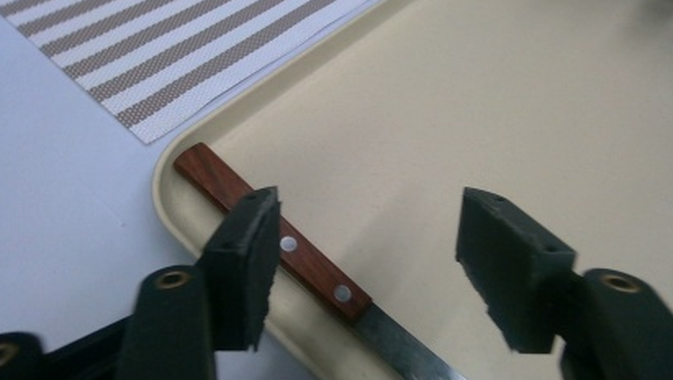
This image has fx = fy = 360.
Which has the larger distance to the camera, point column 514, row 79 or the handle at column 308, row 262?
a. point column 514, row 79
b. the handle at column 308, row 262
a. point column 514, row 79

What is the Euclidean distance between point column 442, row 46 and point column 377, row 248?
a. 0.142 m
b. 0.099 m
a. 0.142 m

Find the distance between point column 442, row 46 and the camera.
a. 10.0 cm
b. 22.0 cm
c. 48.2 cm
b. 22.0 cm

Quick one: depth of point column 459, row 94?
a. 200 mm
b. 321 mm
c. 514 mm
a. 200 mm

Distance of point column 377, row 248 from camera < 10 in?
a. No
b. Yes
b. Yes

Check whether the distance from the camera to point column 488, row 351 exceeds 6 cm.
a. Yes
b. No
a. Yes

